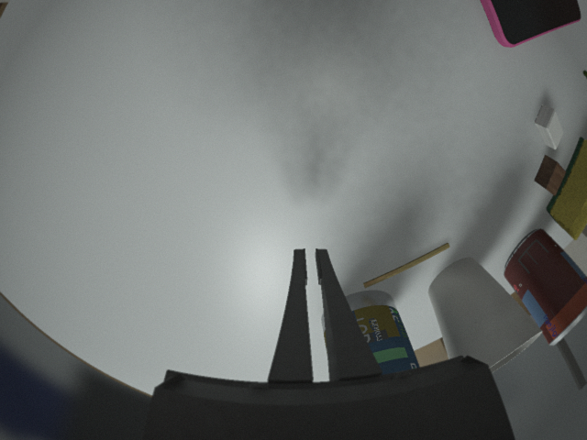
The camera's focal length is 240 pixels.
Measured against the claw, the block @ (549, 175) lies right.
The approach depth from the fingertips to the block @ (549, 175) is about 18 millimeters.
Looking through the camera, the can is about 131 millimeters away.
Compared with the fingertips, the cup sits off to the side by 121 millimeters right.
